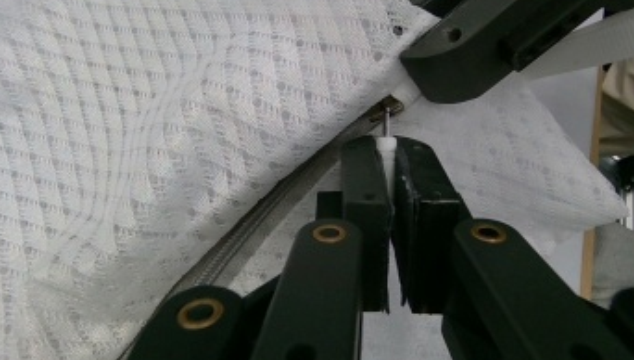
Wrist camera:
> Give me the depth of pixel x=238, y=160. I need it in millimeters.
~119 millimeters
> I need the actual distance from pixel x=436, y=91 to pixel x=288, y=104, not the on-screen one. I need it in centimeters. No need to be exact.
~4 centimeters
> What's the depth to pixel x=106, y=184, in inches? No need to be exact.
~5 inches
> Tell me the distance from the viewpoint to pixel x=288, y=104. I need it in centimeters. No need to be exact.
~11 centimeters
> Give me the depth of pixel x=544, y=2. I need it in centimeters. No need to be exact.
~8 centimeters
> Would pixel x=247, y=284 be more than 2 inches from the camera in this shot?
yes
